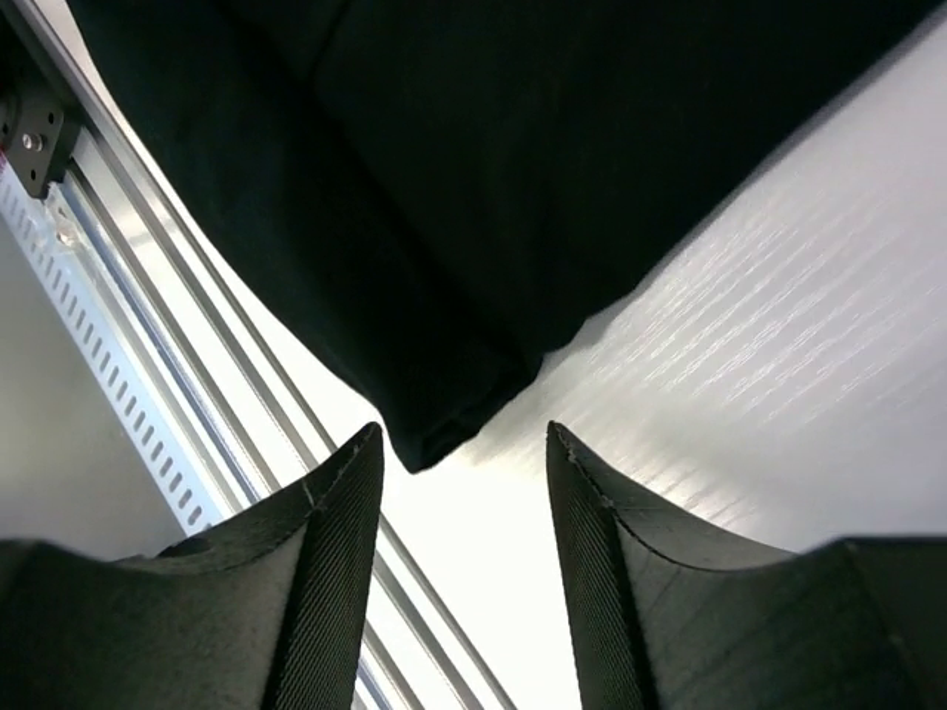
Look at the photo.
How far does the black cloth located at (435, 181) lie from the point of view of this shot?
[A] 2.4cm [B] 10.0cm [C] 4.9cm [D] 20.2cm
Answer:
[D] 20.2cm
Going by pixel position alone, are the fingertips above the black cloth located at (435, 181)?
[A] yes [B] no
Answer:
[B] no
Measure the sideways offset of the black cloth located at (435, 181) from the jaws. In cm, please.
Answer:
1.0cm to the left
